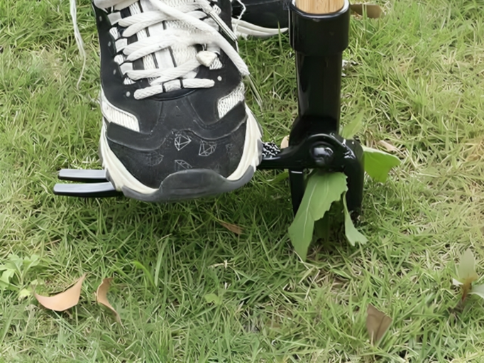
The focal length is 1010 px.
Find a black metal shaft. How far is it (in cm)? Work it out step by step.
Pixel: (318, 69)
Opposite edges: (314, 132), (322, 14)
Apparent span = sqrt((322 - 314)^2 + (132 - 14)^2) = 118 px
Real span: about 7.7 cm
Depth = focal length * real span / apparent span = 1010 * 7.7 / 118 = 65.9 cm
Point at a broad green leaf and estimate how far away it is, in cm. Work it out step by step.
Pixel: (315, 207)
Opposite edges: (294, 247), (333, 172)
Apparent span = sqrt((333 - 294)^2 + (247 - 172)^2) = 85 px
Real span: about 5.6 cm
Depth = focal length * real span / apparent span = 1010 * 5.6 / 85 = 66.5 cm
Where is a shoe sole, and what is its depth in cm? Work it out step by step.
Pixel: (185, 177)
Opposite edges: (108, 180), (259, 162)
Apparent span = sqrt((259 - 108)^2 + (180 - 162)^2) = 152 px
Real span: about 9.9 cm
Depth = focal length * real span / apparent span = 1010 * 9.9 / 152 = 65.8 cm
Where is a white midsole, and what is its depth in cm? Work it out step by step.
Pixel: (140, 187)
Opposite edges: (106, 169), (257, 146)
Apparent span = sqrt((257 - 106)^2 + (169 - 146)^2) = 153 px
Real span: about 10.3 cm
Depth = focal length * real span / apparent span = 1010 * 10.3 / 153 = 68.0 cm
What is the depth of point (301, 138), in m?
0.676
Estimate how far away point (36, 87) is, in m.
0.823
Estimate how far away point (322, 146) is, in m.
0.665
